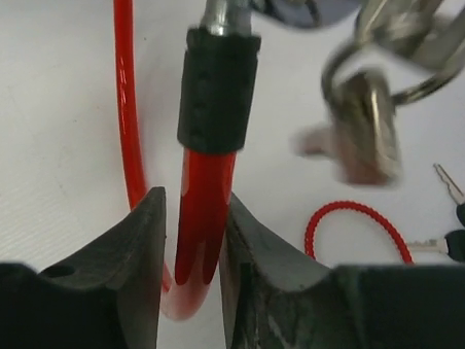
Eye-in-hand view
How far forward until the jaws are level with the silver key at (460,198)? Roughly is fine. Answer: Roughly 7 cm ahead of the tips.
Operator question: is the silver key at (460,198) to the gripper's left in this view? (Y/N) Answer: N
